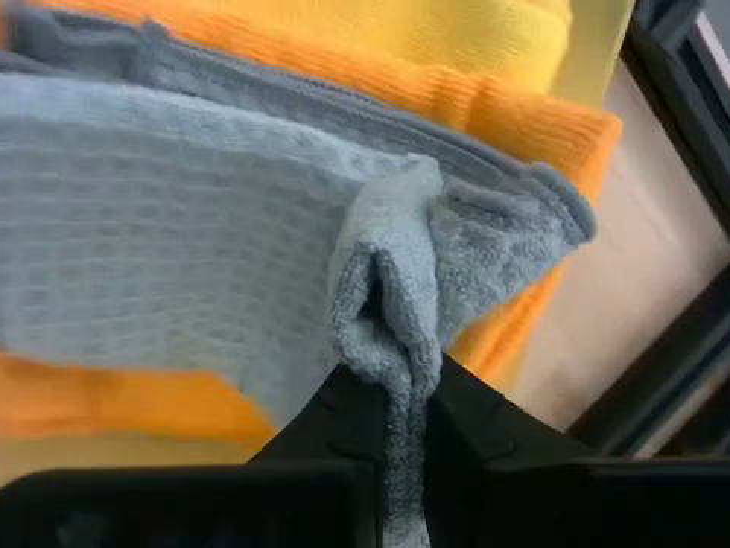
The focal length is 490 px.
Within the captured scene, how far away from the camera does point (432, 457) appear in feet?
0.26

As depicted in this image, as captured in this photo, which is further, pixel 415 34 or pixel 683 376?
pixel 683 376

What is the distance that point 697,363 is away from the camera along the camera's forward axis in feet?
0.81

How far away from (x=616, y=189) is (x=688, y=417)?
0.431ft

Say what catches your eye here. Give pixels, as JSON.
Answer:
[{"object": "yellow towel", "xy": [482, 23]}, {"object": "light grey towel", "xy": [161, 213]}, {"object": "orange towel", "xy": [511, 113]}]

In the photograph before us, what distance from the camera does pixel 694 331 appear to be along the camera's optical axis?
0.815 ft

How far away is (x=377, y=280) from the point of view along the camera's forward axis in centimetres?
9.0

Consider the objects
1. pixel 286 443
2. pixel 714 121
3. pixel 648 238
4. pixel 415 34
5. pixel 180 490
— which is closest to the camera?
pixel 180 490

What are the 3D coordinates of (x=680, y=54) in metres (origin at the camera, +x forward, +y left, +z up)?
(0.203, -0.129, 0.090)

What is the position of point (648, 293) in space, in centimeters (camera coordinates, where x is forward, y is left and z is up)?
(24.6, -14.0, -0.9)

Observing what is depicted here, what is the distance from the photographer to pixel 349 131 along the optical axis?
0.417 ft

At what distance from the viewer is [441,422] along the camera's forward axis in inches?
2.91

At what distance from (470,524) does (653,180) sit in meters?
0.22

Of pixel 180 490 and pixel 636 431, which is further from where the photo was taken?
pixel 636 431

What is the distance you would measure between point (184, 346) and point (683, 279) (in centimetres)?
23.9

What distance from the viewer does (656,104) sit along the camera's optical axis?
0.730ft

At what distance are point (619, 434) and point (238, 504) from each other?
25.4 centimetres

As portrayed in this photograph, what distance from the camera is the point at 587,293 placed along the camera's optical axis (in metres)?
0.24
